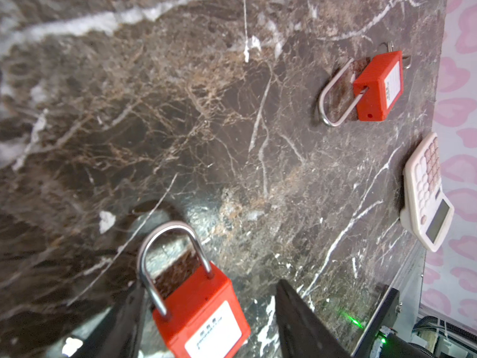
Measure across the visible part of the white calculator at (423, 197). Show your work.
Real span ≈ 14.9 cm
Endpoints: (413, 153), (435, 251)
Span in pixels = √((435 − 413)² + (251 − 153)²) = 100 px
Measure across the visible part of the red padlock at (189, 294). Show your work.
Real span ≈ 3.7 cm
Endpoints: (155, 308), (229, 278)
Span in pixels = √((229 − 155)² + (308 − 278)²) = 80 px
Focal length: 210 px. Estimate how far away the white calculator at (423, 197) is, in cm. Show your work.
Distance = focal length × real span ÷ span in pixels = 210 × 14.9 ÷ 100 = 31.3 cm
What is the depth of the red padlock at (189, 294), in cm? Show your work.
Distance = focal length × real span ÷ span in pixels = 210 × 3.7 ÷ 80 = 9.7 cm
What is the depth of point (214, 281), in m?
0.110
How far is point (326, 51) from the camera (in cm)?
15.9
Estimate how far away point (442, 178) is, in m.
0.450
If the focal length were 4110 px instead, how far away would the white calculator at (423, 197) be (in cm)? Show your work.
Distance = focal length × real span ÷ span in pixels = 4110 × 14.9 ÷ 100 = 612.4 cm
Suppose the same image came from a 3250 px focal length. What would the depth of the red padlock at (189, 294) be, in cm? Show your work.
Distance = focal length × real span ÷ span in pixels = 3250 × 3.7 ÷ 80 = 150.3 cm
